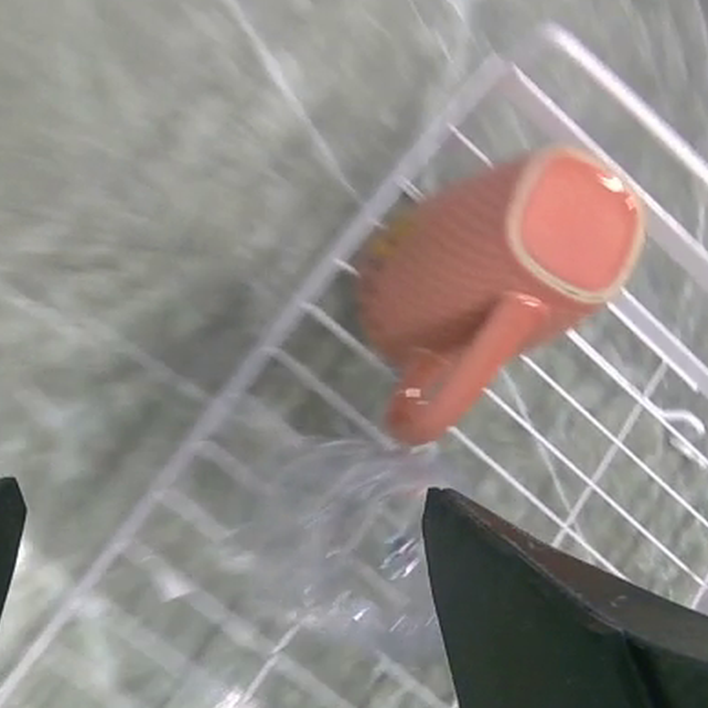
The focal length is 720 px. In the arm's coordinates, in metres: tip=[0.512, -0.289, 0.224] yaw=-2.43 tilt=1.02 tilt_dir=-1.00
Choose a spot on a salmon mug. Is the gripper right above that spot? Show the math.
Salmon mug: pixel (527, 246)
Where the gripper would land: (149, 504)
Gap right in the image ~ 0.108 m
Gap up in the image ~ 0.084 m
Image right, in the arm's axes = (cos(yaw), sin(yaw)) = (cos(-2.43), sin(-2.43)) = (-0.757, -0.653)
Image up, in the arm's axes = (-sin(yaw), cos(yaw)) = (0.653, -0.757)
Move = gap right * image right + gap up * image up = 0.108 * (-0.757, -0.653) + 0.084 * (0.653, -0.757) = (-0.027, -0.134) m
New position = tip + move = (0.512, -0.289) + (-0.027, -0.134) = (0.485, -0.423) m
Length of the move = sqrt((-0.027)**2 + (-0.134)**2) = 0.137 m
Lined up (within 0.02 m)? 0.137 >= 0.02, so no
